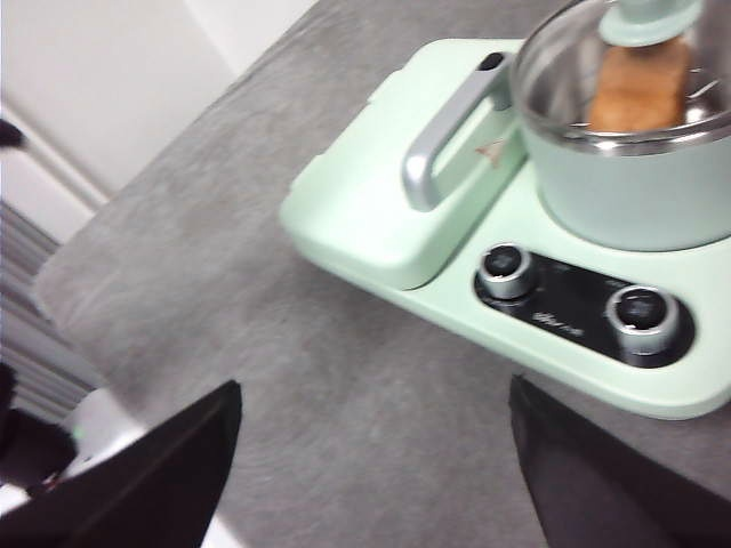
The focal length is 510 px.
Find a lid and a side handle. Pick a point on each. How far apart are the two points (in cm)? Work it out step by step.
Lid: at (554, 73), depth ≈ 32.0 cm
Side handle: at (488, 80), depth ≈ 36.6 cm
Offset in the image plane ≈ 3.3 cm
Depth offset = 36.6 − 32.0 = 4.6 cm
Distance = √(offset in the image plane² + depth offset²) = √(3.3² + 4.6²) = 5.7 cm
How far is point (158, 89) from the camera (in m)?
1.431
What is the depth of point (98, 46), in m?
1.302
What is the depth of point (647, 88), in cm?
28.3
